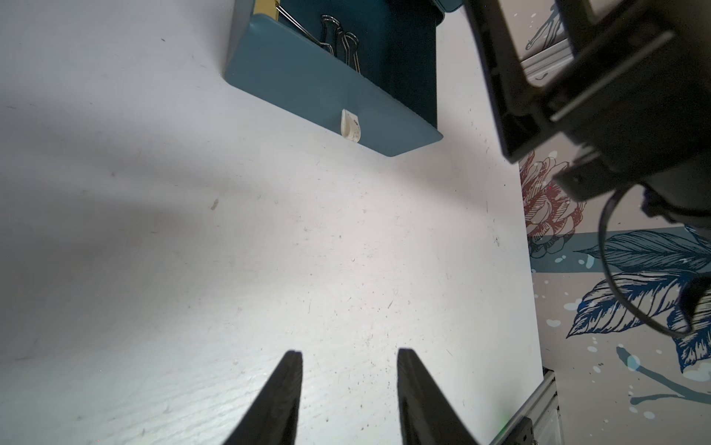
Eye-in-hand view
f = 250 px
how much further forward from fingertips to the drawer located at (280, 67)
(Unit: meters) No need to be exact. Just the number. 0.13
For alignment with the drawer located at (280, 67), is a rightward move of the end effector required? No
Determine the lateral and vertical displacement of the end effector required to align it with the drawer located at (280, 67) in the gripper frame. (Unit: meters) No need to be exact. left 0.05, then up 0.10
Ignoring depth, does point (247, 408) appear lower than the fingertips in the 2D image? Yes
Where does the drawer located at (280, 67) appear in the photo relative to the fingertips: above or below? Above
